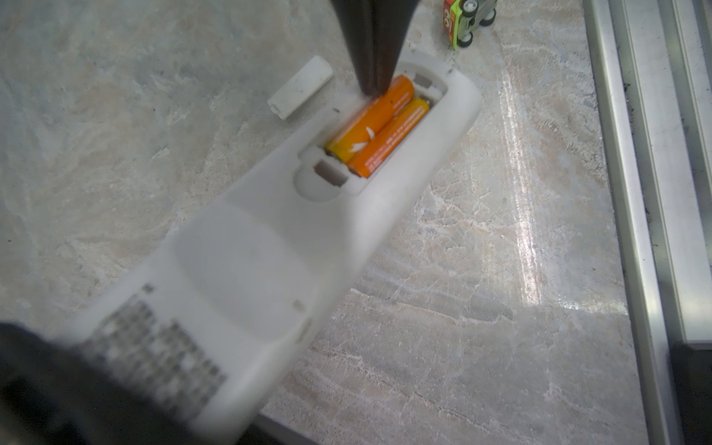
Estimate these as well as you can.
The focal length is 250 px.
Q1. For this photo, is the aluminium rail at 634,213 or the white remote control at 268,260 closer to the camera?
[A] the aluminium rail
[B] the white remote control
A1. B

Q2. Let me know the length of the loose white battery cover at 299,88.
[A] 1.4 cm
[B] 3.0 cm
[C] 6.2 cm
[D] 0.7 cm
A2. C

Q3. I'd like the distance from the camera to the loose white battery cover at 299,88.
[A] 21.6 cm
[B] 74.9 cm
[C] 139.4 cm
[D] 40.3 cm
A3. A

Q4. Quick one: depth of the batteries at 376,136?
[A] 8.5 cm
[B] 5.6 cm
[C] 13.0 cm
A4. A

